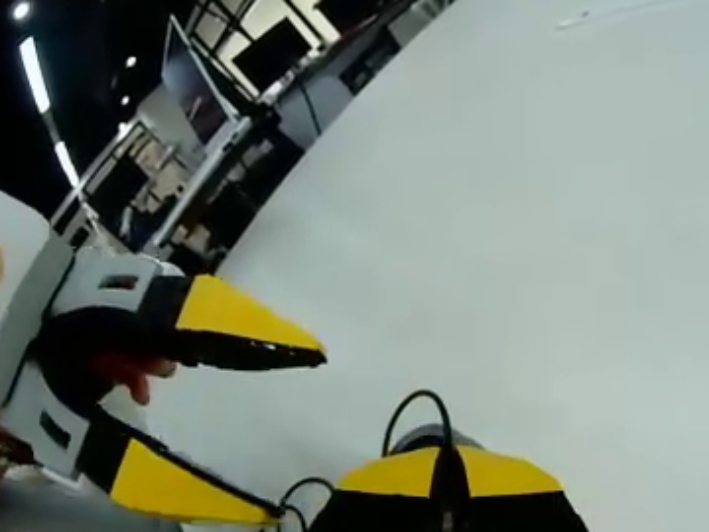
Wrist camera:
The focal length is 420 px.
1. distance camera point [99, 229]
Approximately 453.0 cm.
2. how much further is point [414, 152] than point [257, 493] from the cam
It's 15.0 cm deeper.
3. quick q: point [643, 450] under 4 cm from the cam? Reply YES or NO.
NO
